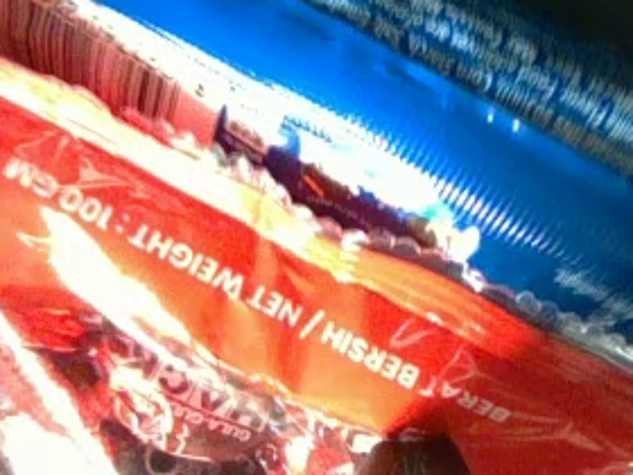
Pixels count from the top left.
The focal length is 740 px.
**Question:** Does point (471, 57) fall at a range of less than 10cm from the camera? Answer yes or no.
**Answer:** yes

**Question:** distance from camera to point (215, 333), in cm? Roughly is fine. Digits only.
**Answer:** 10

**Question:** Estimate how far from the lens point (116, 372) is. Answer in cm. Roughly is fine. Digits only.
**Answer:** 11

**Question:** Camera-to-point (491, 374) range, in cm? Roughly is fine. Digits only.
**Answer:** 9

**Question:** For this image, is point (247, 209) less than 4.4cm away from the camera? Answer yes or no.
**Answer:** no

